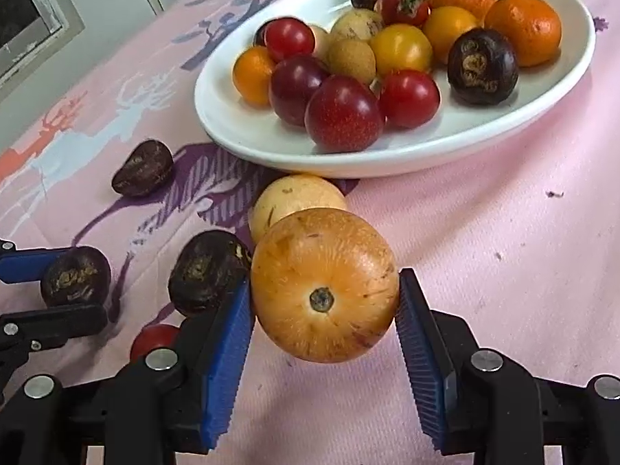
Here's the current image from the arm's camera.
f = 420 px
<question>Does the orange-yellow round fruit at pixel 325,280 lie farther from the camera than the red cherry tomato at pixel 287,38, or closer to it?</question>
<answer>closer</answer>
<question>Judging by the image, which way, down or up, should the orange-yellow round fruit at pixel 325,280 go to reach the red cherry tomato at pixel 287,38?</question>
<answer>up</answer>
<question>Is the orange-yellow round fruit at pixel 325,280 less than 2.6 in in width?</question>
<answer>yes</answer>
